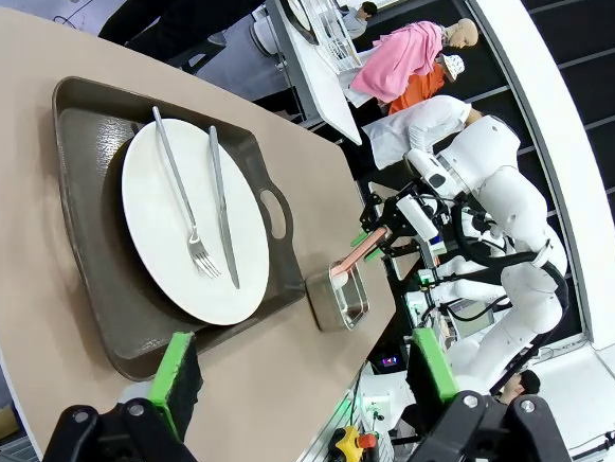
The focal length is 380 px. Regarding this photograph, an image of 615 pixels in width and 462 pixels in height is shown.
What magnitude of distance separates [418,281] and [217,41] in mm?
1948

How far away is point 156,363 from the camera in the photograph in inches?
12.48

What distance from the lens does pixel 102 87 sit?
332mm

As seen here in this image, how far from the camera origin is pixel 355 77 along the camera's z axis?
6.814 feet

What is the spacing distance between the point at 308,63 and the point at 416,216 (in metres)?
1.039

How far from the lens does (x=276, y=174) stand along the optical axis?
0.730 meters

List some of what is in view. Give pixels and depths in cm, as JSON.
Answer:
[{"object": "plate", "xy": [167, 233], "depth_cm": 38.7}, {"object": "tray", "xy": [87, 238], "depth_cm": 30.5}, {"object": "pan", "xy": [336, 297], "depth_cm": 64.7}]

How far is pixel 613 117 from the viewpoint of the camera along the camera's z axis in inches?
139.16

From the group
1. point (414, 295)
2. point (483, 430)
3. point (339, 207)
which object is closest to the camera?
point (483, 430)

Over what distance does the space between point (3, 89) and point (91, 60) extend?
0.135m

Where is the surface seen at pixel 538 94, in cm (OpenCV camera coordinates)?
(287.2, -168.7, 397.7)

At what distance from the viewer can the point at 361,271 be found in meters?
1.031

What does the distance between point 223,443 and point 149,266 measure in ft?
0.682

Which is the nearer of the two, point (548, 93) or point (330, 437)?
point (330, 437)

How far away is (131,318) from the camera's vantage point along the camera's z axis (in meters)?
0.323

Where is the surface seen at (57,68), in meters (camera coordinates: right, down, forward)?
(-0.257, -0.169, 0.314)

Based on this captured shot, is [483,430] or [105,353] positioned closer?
[483,430]

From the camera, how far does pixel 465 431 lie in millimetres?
83
